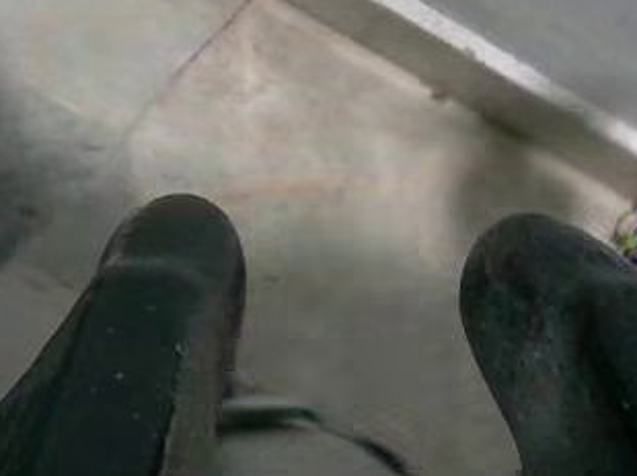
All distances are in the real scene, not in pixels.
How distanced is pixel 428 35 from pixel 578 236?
593 millimetres

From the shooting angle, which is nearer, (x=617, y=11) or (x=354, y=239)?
(x=617, y=11)

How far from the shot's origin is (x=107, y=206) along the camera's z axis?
2.125 feet

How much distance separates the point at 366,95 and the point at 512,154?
0.424 feet

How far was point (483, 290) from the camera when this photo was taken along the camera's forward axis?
9.7cm

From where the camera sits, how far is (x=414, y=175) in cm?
67.7

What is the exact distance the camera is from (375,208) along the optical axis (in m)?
0.672

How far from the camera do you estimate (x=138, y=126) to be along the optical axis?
655mm

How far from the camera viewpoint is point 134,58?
65.8 centimetres

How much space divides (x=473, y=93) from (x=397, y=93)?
0.063 meters

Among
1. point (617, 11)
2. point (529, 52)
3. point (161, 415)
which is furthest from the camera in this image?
point (529, 52)

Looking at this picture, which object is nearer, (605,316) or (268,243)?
(605,316)

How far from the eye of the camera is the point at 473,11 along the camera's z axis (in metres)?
0.610

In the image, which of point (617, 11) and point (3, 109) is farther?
point (3, 109)

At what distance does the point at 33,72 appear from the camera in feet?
2.122

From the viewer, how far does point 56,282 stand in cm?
63.6

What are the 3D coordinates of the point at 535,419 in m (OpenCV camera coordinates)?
(0.022, 0.018, 0.085)

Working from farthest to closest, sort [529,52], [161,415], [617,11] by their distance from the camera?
[529,52], [617,11], [161,415]

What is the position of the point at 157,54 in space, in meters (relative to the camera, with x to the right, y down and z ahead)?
(-0.129, -0.149, 0.660)

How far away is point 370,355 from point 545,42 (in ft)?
0.896

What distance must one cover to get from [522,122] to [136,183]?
1.043 feet

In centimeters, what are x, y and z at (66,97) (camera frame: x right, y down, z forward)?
(-19.9, -11.2, 64.9)

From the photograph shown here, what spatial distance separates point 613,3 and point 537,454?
0.491 m
